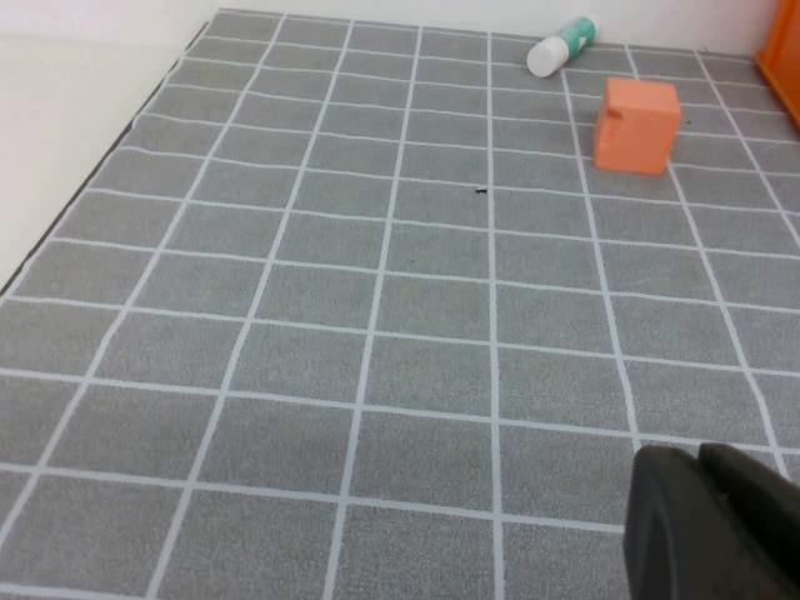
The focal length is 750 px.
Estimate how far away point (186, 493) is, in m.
0.24
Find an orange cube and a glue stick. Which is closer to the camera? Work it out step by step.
Orange cube: pixel (640, 111), depth ≈ 39.3 cm
Glue stick: pixel (554, 50), depth ≈ 49.9 cm
Depths: 39.3 < 49.9
Answer: orange cube
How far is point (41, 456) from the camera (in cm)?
25.4
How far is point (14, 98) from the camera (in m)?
0.50
